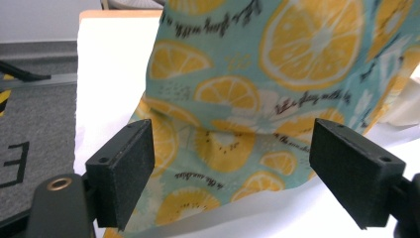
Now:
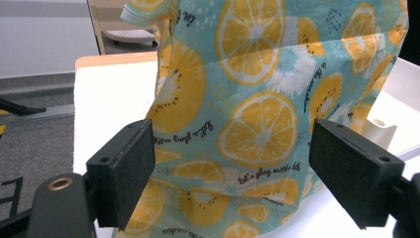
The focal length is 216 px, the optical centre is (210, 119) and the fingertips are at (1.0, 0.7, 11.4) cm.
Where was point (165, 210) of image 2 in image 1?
[179, 153]
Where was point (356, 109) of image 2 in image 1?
[406, 54]
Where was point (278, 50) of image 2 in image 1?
out of view
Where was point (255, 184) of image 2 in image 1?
[295, 115]
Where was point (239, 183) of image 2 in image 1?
[275, 114]
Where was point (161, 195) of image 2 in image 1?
[175, 137]
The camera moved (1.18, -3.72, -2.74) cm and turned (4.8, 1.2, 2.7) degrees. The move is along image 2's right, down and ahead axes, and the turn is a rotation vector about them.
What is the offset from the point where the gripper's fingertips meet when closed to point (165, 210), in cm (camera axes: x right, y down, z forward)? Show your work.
Match in image 1: (179, 153)
Lens distortion: small
Corrected for the turn = (179, 153) rotated by (-4.8, -1.2, -2.7) degrees = (176, 174)
Shift in y = 174 - 210 = -36 px
Pixels from centre = 174 - 119 = 55 px
Depth = (focal length · move down - pixels from centre · move ahead) / shift = (216 · (-3.72) - 55 · (-2.74)) / (-36) = (-803.52 - (-150.7)) / (-36) = -652.82 / (-36) = 18.1 cm
Right of the camera = (x - centre x) · depth / focal length = (165 - 210) · 18.1 / 216 = -3.8 cm
Down from the camera = (y - centre y) · depth / focal length = (210 - 119) · 18.1 / 216 = 7.6 cm
From the fingertips = (right, down, depth) - fingertips = (-3.8, 7.6, 18.1) - (1.0, 0.7, 11.4) = (-4.8, 6.9, 6.7) cm
Between the fingers? no
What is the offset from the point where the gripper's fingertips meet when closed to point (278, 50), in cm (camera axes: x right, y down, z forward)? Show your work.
Match in image 1: out of view, so can't triangulate
Depth ≈ 12.2 cm
Right of the camera = (x - centre x) · depth / focal length = (278 - 210) · 12.2 / 216 = 3.8 cm
Down from the camera = (y - centre y) · depth / focal length = (50 - 119) · 12.2 / 216 = -3.9 cm
From the fingertips = (right, down, depth) - fingertips = (3.8, -3.9, 12.2) - (1.0, 0.7, 11.4) = (2.8, -4.6, 0.8) cm
Between the fingers? no
